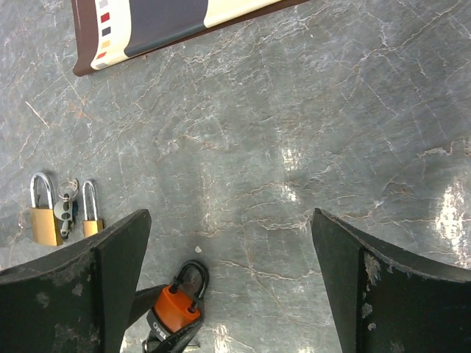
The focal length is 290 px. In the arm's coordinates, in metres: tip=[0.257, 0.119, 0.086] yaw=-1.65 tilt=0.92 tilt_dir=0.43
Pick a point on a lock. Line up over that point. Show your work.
Lock: at (175, 309)
Going straight down, the gripper lands at: (286, 197)
Gap right in the picture ≈ -0.099 m
Gap up in the picture ≈ -0.109 m
Picture right, in the arm's axes = (cos(yaw), sin(yaw)) = (cos(-1.65), sin(-1.65)) = (-0.079, -0.997)
Picture up, in the arm's axes = (-sin(yaw), cos(yaw)) = (0.997, -0.079)
Move = gap right * picture right + gap up * picture up = -0.099 * (-0.079, -0.997) + (-0.109) * (0.997, -0.079) = (-0.101, 0.107) m
New position = tip + move = (0.257, 0.119) + (-0.101, 0.107) = (0.156, 0.226) m
Distance to move = sqrt((-0.101)^2 + 0.107^2) = 0.147 m
Lined up already (within 0.02 m)? 0.147 >= 0.02, so no
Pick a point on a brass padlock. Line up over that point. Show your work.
Brass padlock: at (46, 233)
Going straight down, the gripper lands at: (286, 197)
Gap right in the picture ≈ -0.334 m
Gap up in the picture ≈ -0.075 m
Picture right, in the arm's axes = (cos(yaw), sin(yaw)) = (cos(-1.65), sin(-1.65)) = (-0.079, -0.997)
Picture up, in the arm's axes = (-sin(yaw), cos(yaw)) = (0.997, -0.079)
Move = gap right * picture right + gap up * picture up = -0.334 * (-0.079, -0.997) + (-0.075) * (0.997, -0.079) = (-0.048, 0.339) m
New position = tip + move = (0.257, 0.119) + (-0.048, 0.339) = (0.209, 0.458) m
Distance to move = sqrt((-0.048)^2 + 0.339^2) = 0.342 m
Lined up already (within 0.02 m)? 0.342 >= 0.02, so no
